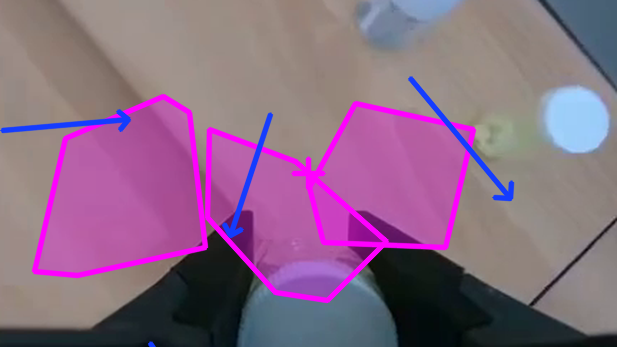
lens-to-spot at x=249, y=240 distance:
3.4 inches
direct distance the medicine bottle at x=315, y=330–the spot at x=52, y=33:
10.4 inches
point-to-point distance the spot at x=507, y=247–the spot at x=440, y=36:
4.5 inches
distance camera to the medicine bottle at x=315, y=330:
2.9 inches
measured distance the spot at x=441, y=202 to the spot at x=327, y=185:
2.4 inches
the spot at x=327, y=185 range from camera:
9.4 inches
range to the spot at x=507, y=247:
10.0 inches
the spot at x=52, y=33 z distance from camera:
10.1 inches
